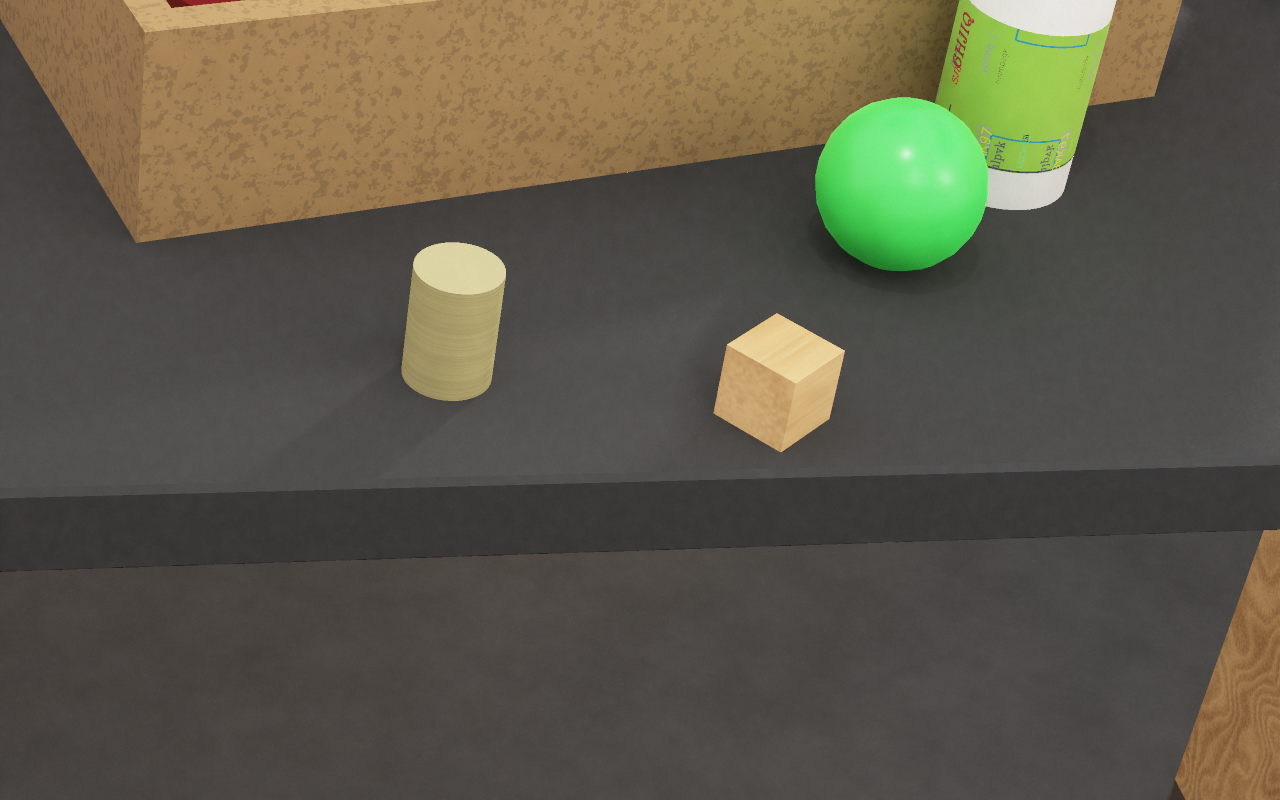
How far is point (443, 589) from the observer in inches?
75.17

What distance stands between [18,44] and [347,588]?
0.992 meters

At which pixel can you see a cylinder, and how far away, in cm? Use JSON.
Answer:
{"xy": [453, 321], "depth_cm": 79.2}

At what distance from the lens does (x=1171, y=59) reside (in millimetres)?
1057

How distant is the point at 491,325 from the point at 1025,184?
0.232 meters

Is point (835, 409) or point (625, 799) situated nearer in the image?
point (835, 409)

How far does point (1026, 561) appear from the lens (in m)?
2.031

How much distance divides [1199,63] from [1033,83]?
166mm

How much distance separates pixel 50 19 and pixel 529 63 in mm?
160

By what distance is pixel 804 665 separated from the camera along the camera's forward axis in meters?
1.899

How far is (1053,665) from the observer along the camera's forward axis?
1.938 metres

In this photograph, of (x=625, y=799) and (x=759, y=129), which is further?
(x=625, y=799)

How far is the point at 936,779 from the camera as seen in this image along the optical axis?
1824 mm

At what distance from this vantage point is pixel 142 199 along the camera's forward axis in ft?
2.769

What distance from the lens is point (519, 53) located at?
0.878 m

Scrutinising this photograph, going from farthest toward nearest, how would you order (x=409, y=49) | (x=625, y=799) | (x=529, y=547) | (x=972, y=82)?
1. (x=625, y=799)
2. (x=972, y=82)
3. (x=409, y=49)
4. (x=529, y=547)

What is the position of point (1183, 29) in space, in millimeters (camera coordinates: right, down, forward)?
(216, -147, 1079)

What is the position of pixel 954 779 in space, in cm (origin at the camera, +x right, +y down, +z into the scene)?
(21.1, 25.5, 182.7)
